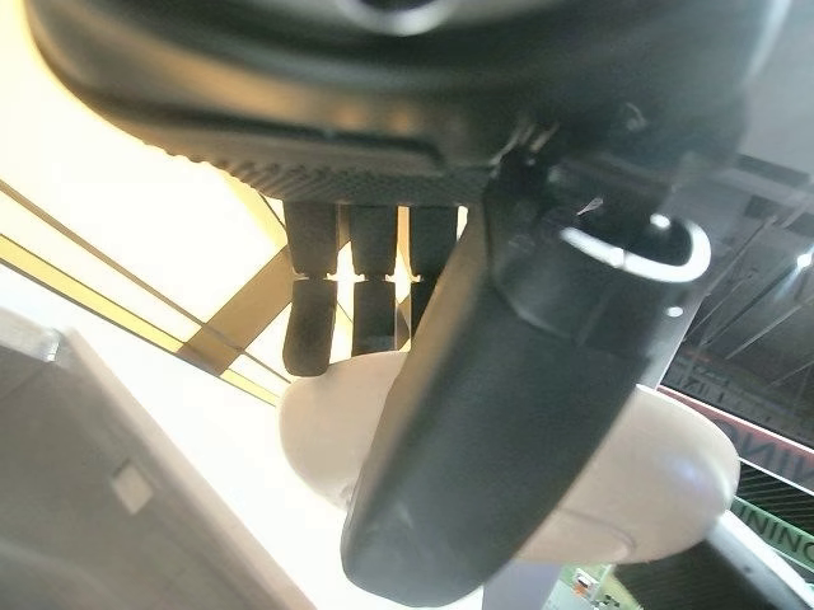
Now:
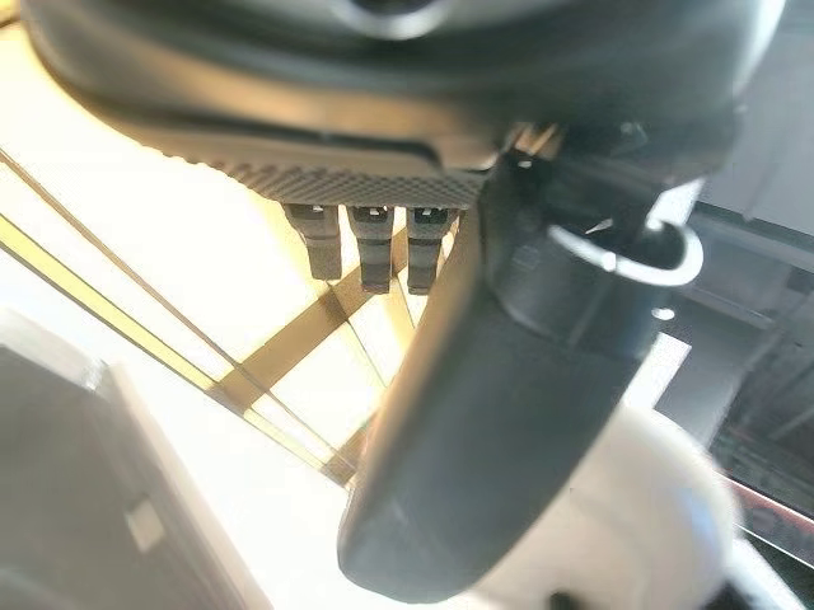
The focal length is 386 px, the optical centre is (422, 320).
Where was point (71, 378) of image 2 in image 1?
[32, 352]
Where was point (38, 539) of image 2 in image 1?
[24, 512]
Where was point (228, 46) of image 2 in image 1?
on the gripper
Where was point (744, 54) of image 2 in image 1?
on the gripper
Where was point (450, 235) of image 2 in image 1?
hidden
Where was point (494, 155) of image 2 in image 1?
on the gripper
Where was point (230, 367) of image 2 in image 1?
[200, 332]
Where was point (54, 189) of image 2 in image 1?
out of view
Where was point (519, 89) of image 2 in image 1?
on the gripper
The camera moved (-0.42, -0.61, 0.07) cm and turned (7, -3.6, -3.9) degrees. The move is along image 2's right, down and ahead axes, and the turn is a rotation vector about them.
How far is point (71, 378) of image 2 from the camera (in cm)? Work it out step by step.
In image 1: (32, 352)
Lens distortion: small
Without the rotation = (32, 352) rotated by (-7, 3.6, 3.9) degrees = (71, 372)
Shift in y = 372 - 378 = -6 px, too small to triangulate
Depth by eye ≈ 42.2 cm
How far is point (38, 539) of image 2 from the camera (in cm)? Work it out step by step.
In image 1: (24, 512)
Lens distortion: small
Without the rotation = (24, 512) rotated by (-7, 3.6, 3.9) degrees = (34, 532)
Shift in y = 532 - 539 = -7 px, too small to triangulate
Depth by eye ≈ 35.5 cm
